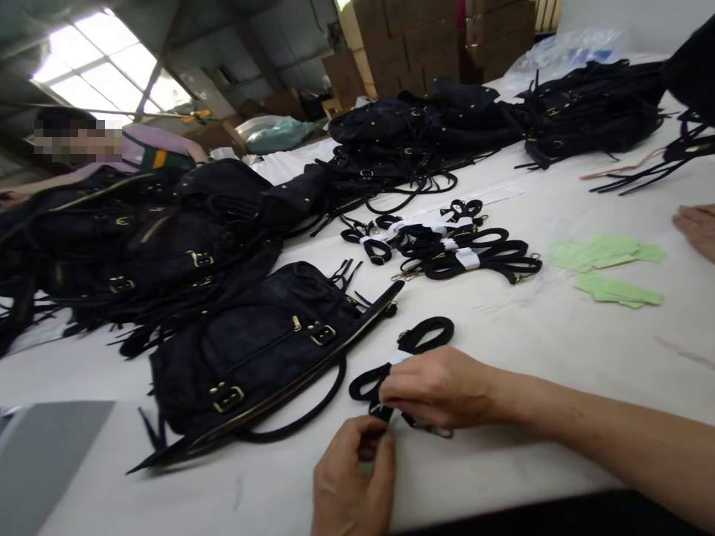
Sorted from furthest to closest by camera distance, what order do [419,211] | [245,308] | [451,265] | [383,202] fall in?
1. [383,202]
2. [419,211]
3. [245,308]
4. [451,265]

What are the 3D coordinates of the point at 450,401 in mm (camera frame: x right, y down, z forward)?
(78, 147, 187)

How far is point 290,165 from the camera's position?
1.16 meters

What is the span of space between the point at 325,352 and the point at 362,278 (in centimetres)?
18.5

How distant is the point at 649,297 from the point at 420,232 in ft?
1.13

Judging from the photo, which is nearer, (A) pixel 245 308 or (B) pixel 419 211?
(A) pixel 245 308

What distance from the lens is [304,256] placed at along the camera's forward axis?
1.826 ft

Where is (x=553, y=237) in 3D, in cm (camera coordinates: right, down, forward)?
(34.0, -7.0, 37.3)

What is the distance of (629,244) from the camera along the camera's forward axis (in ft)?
1.04

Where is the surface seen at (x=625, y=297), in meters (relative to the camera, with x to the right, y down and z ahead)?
(0.351, 0.050, 0.273)

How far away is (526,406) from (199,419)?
1.269 feet

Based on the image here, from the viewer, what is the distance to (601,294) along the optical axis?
283 mm

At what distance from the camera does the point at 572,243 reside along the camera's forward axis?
13.91 inches

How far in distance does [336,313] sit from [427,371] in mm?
196

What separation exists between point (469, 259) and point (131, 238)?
0.68m

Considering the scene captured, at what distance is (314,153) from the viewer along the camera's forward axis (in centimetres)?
125.7

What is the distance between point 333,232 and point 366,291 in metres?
0.28

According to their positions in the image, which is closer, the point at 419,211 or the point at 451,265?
the point at 451,265

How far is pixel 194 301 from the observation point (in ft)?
1.57

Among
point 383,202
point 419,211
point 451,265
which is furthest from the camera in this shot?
point 383,202

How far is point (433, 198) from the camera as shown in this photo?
581 millimetres

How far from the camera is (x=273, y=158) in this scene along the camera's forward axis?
4.124 feet
